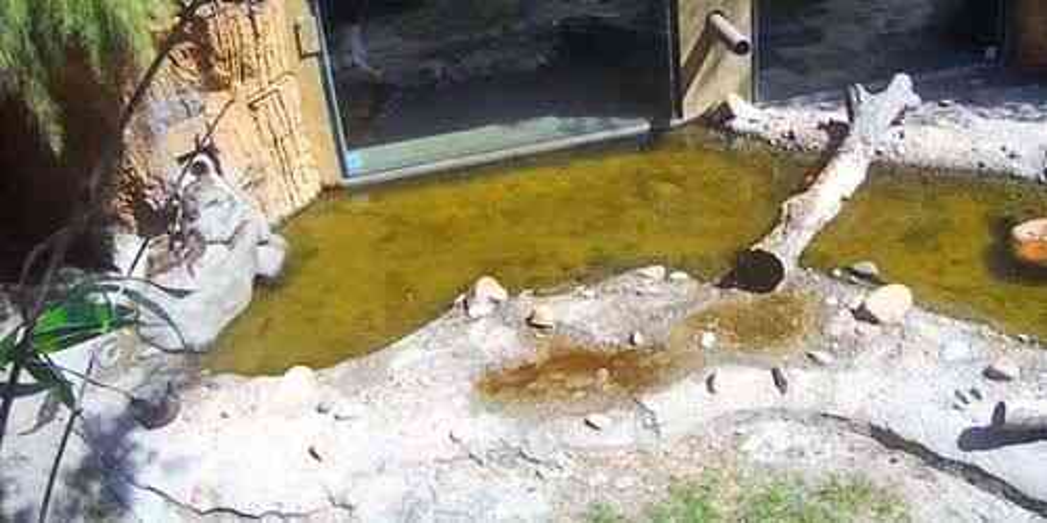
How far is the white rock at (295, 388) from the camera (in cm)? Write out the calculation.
Edges: (297, 365), (297, 411)
Real span ~ 16.8 cm
Span in the image = 411 - 365 = 46 px
Focal length ~ 1180 px
Distance = focal length * real span / span in the image = 1180 * 16.8 / 46 = 431.0 cm
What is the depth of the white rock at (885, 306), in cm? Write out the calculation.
Edges: (857, 307), (912, 307)
Real span ~ 20.7 cm
Span in the image = 912 - 857 = 55 px
Distance = focal length * real span / span in the image = 1180 * 20.7 / 55 = 444.1 cm
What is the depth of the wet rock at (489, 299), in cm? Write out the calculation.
Edges: (465, 313), (501, 284)
Real span ~ 19.2 cm
Span in the image = sqrt((501 - 465)**2 + (313 - 284)**2) = 46 px
Distance = focal length * real span / span in the image = 1180 * 19.2 / 46 = 492.5 cm
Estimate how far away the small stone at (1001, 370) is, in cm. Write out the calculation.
Edges: (982, 370), (1019, 370)
Real span ~ 12.5 cm
Span in the image = 1019 - 982 = 37 px
Distance = focal length * real span / span in the image = 1180 * 12.5 / 37 = 398.6 cm
